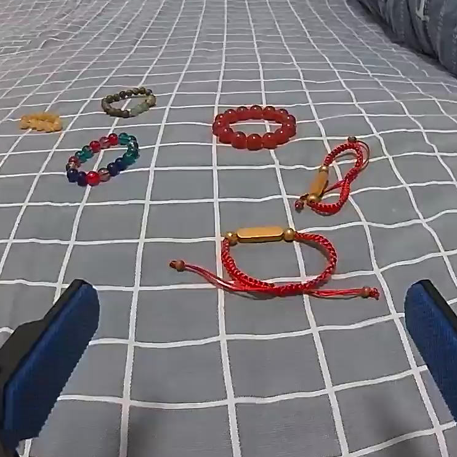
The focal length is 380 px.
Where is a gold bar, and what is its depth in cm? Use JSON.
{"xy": [254, 233], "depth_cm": 24.0}
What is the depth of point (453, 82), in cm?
49.4
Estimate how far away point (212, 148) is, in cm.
32.3
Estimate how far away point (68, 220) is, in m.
0.245
